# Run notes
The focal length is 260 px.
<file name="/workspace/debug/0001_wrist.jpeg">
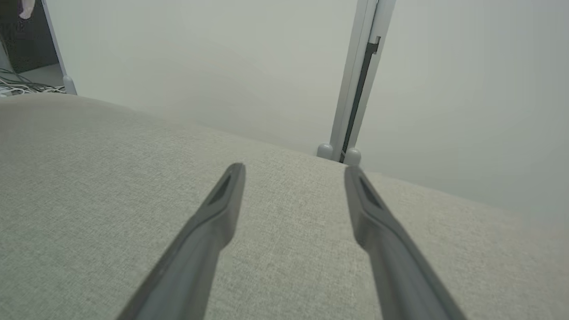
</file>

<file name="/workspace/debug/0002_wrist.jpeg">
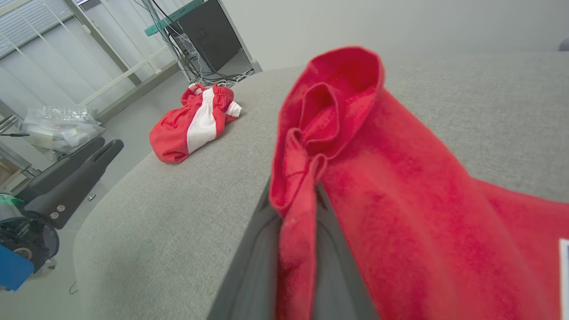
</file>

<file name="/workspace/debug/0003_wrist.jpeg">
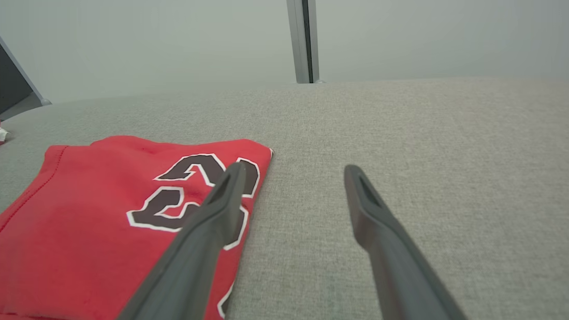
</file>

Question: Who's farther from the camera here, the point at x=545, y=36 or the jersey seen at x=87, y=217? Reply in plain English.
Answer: Probably the point at x=545, y=36.

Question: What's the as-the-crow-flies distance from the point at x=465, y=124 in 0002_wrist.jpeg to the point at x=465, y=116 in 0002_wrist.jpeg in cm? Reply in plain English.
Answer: Looks like 1.2 cm.

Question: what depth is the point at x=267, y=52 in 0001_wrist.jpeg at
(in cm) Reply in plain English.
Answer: Its depth is about 58.9 cm.

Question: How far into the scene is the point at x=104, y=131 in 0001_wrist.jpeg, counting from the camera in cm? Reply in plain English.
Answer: I'd estimate 35.3 cm.

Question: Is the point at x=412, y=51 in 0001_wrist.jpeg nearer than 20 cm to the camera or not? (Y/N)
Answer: N

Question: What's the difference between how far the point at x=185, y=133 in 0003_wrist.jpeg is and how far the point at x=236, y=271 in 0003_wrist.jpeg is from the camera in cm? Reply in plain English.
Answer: 14.2 cm.

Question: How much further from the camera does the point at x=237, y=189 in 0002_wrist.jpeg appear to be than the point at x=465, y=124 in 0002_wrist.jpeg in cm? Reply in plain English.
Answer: Close to 6.6 cm.

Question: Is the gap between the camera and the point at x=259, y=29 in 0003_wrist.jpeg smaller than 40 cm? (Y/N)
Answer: N

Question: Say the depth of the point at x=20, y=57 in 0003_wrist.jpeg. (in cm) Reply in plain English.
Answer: Roughly 85.1 cm from the viewpoint.

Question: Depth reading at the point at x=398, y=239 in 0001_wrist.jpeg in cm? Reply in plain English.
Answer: It's 7.0 cm away.

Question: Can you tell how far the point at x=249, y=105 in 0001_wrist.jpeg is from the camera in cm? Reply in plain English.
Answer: Around 67.5 cm.

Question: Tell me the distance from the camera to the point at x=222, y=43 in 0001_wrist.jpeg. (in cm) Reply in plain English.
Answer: The camera is 62.2 cm from the point at x=222, y=43 in 0001_wrist.jpeg.

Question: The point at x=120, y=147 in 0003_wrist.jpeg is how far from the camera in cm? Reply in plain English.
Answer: Around 24.6 cm.

